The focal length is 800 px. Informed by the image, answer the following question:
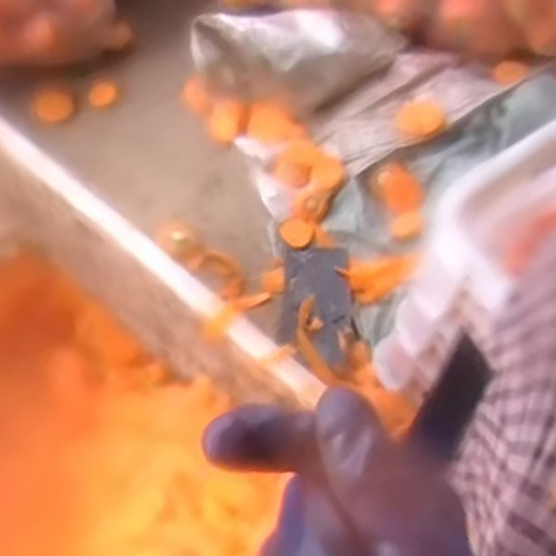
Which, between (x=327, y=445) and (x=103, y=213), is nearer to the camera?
(x=327, y=445)

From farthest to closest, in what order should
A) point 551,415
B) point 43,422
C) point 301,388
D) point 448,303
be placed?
1. point 43,422
2. point 448,303
3. point 301,388
4. point 551,415

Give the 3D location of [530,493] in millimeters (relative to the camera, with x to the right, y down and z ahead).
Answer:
(123, 105, 391)

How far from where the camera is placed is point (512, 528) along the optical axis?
1.283 ft

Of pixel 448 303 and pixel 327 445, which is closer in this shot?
pixel 327 445

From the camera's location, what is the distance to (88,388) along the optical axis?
28.95 inches

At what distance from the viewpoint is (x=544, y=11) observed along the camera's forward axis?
3.454 ft

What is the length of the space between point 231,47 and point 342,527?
30.38 inches

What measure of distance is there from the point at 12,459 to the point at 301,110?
527 millimetres

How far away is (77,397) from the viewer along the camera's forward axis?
0.732m

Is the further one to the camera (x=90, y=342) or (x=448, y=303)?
(x=90, y=342)

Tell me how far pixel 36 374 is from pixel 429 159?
1.688ft

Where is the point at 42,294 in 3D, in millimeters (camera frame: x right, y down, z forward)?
(-221, 15, 747)

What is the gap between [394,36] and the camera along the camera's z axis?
1066 millimetres

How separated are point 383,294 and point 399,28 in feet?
1.224

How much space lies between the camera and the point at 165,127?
103.2 cm

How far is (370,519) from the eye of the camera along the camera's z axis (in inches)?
10.23

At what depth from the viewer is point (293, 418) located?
0.862 feet

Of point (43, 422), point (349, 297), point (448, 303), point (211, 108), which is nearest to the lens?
point (448, 303)

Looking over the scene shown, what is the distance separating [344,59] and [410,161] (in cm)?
15.0

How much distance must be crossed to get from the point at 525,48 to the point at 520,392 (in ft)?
2.560

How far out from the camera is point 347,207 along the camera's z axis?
942 mm

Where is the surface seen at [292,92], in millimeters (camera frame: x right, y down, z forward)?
(18, -228, 970)
